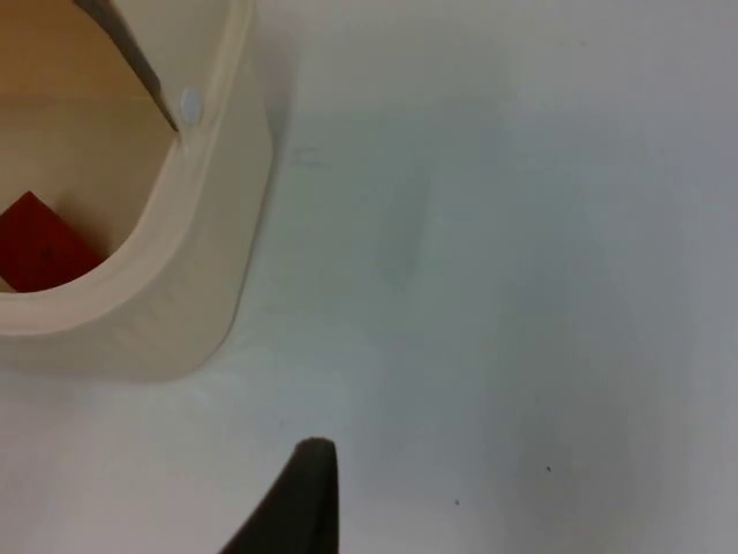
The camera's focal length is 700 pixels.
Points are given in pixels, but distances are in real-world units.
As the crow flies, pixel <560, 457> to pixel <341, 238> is 8 inches.
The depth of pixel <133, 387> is 18 inches.
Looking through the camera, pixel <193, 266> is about 15 inches away.
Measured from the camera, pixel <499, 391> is 17 inches away.
